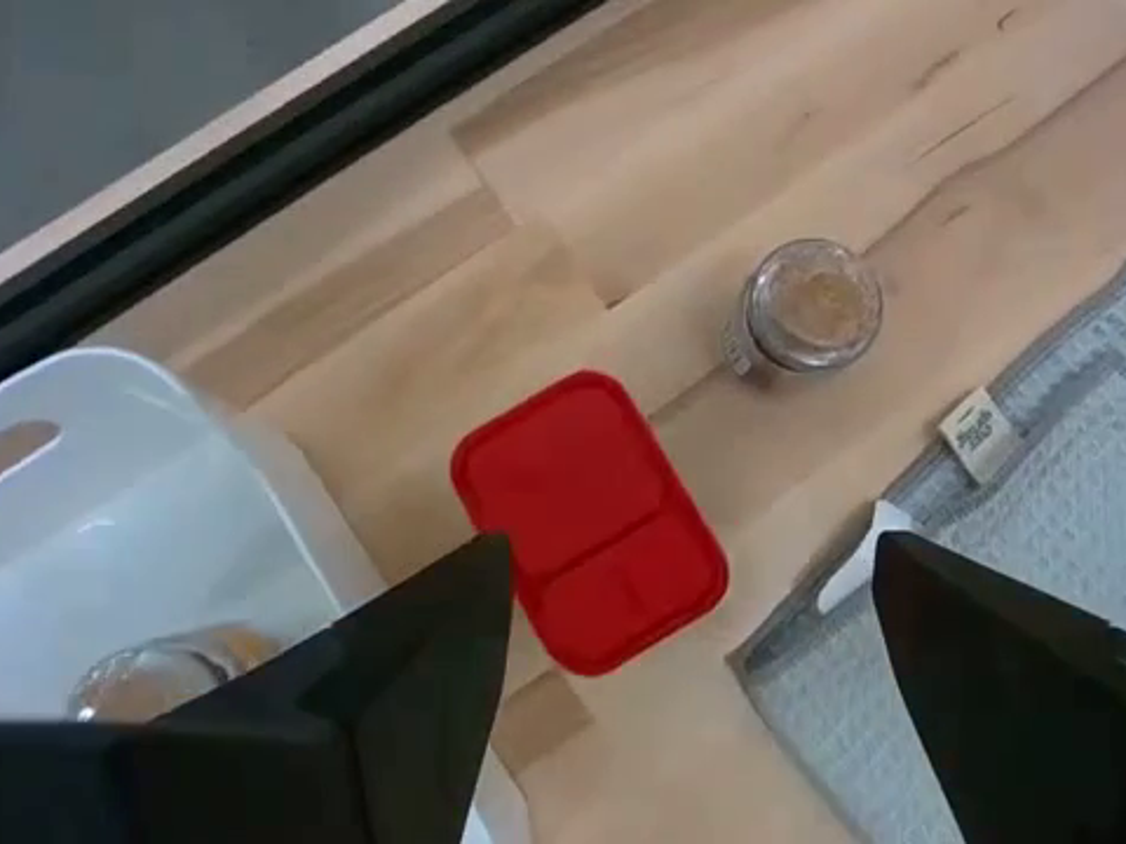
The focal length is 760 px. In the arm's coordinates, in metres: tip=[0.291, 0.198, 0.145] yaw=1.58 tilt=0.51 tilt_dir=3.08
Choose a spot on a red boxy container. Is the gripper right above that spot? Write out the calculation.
Red boxy container: pixel (585, 516)
Spot straight below the gripper: (660, 558)
Gap right in the image ≈ -0.018 m
Gap up in the image ≈ 0.009 m
Image right, in the arm's axes = (cos(yaw), sin(yaw)) = (cos(1.58), sin(1.58)) = (-0.009, 1.000)
Image up, in the arm's axes = (-sin(yaw), cos(yaw)) = (-1.000, -0.009)
Move = gap right × image right + gap up × image up = -0.018 × (-0.009, 1.000) + 0.009 × (-1.000, -0.009) = (-0.009, -0.018) m
New position = tip + move = (0.291, 0.198) + (-0.009, -0.018) = (0.282, 0.180) m
Length of the move = √((-0.009)² + (-0.018)²) = 0.02012 m
Lined up (within 0.02 m)? 0.02012 ≥ 0.02, so no
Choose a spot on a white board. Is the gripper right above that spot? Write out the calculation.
White board: pixel (12, 507)
Spot straight below the gripper: (660, 558)
Gap right in the image ≈ -0.187 m
Gap up in the image ≈ 0.014 m
Image right, in the arm's axes = (cos(yaw), sin(yaw)) = (cos(1.58), sin(1.58)) = (-0.009, 1.000)
Image up, in the arm's axes = (-sin(yaw), cos(yaw)) = (-1.000, -0.009)
Move = gap right × image right + gap up × image up = -0.187 × (-0.009, 1.000) + 0.014 × (-1.000, -0.009) = (-0.012, -0.187) m
New position = tip + move = (0.291, 0.198) + (-0.012, -0.187) = (0.279, 0.011) m
Length of the move = √((-0.012)² + (-0.187)²) = 0.187 m
Lined up (within 0.02 m)? 0.187 ≥ 0.02, so no
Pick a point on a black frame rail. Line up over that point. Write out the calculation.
Black frame rail: pixel (224, 200)
Spot straight below the gripper: (660, 558)
Gap right in the image ≈ -0.140 m
Gap up in the image ≈ 0.117 m
Image right, in the arm's axes = (cos(yaw), sin(yaw)) = (cos(1.58), sin(1.58)) = (-0.009, 1.000)
Image up, in the arm's axes = (-sin(yaw), cos(yaw)) = (-1.000, -0.009)
Move = gap right × image right + gap up × image up = -0.140 × (-0.009, 1.000) + 0.117 × (-1.000, -0.009) = (-0.116, -0.141) m
New position = tip + move = (0.291, 0.198) + (-0.116, -0.141) = (0.175, 0.057) m
Length of the move = √((-0.116)² + (-0.141)²) = 0.183 m
Lined up already (within 0.02 m)? 0.183 ≥ 0.02, so no
